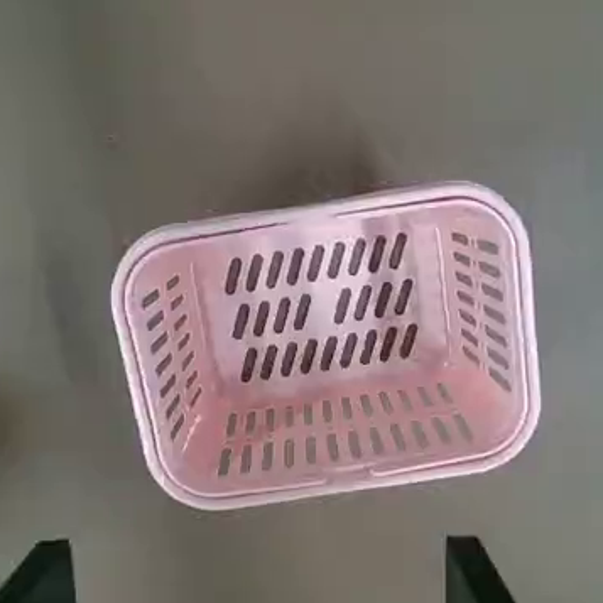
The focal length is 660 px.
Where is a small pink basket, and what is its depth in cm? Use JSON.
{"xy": [342, 345], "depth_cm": 59.2}
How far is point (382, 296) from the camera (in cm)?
58.3
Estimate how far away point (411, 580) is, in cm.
64.3
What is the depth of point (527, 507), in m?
0.626
